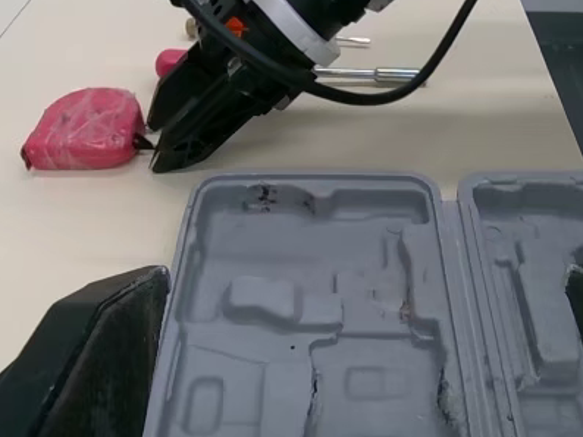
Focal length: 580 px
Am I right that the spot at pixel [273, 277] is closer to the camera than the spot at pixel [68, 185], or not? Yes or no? Yes.
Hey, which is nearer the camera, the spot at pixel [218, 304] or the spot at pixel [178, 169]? spot at pixel [218, 304]
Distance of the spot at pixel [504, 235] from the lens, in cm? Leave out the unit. 27.0
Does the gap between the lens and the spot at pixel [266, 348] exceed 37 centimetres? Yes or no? No.
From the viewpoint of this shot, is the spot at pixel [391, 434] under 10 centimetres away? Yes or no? No.
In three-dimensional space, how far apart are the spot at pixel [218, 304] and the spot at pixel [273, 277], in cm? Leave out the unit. 2.8
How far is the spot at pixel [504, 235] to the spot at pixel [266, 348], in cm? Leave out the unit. 12.5
